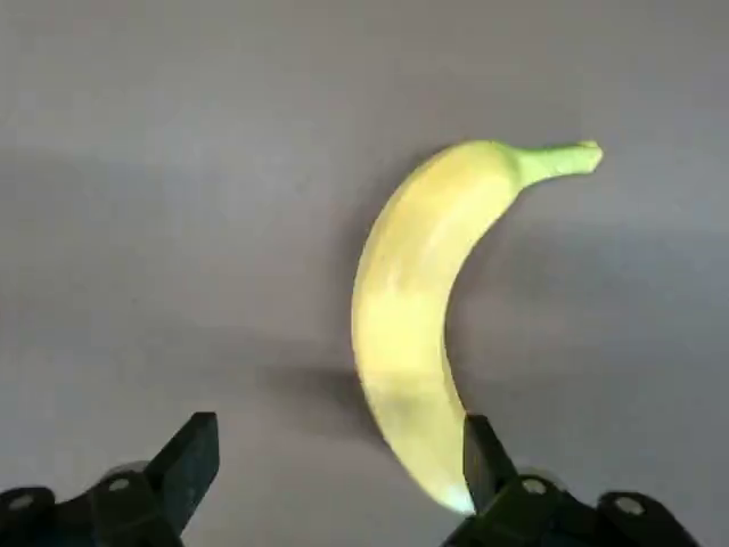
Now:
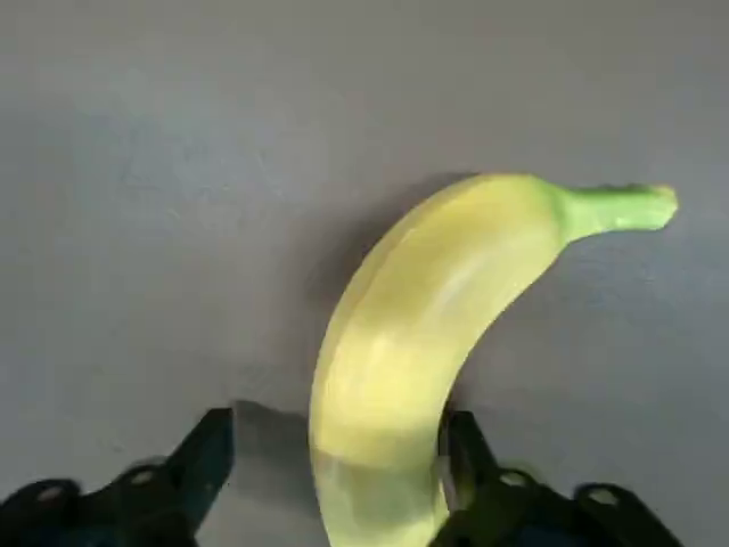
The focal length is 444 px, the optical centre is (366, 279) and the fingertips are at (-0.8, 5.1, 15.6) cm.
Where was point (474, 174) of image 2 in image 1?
[446, 146]
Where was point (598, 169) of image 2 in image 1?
[542, 128]
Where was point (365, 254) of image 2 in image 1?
[373, 222]
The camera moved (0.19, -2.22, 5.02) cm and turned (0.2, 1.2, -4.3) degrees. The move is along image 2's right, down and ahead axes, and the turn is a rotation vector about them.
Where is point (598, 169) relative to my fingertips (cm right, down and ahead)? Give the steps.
Match in image 1: (542, 128)
Lens distortion: small
Corrected for the turn = (542, 128) rotated by (-0.2, -1.2, 4.3) degrees = (542, 144)
Disparity in x = 542 − 598 = -56 px
Pixels from centre = 542 − 366 = 176 px
Depth = (focal length × move right − pixels from centre × move ahead) ÷ disparity = (444 × 0.19 − 176 × 5.02) ÷ (-56) = (84.36 − 883.52) ÷ (-56) = -799.16 ÷ (-56) = 14.3 cm
Right of the camera = (x − centre x) × depth ÷ focal length = (598 − 366) × 14.3 ÷ 444 = 7.5 cm
Down from the camera = (y − centre y) × depth ÷ focal length = (169 − 279) × 14.3 ÷ 444 = -3.5 cm
From the fingertips = (right, down, depth) − fingertips = (7.5, -3.5, 14.3) − (-0.8, 5.1, 15.6) = (8.3, -8.6, -1.3) cm
Between the fingers? no
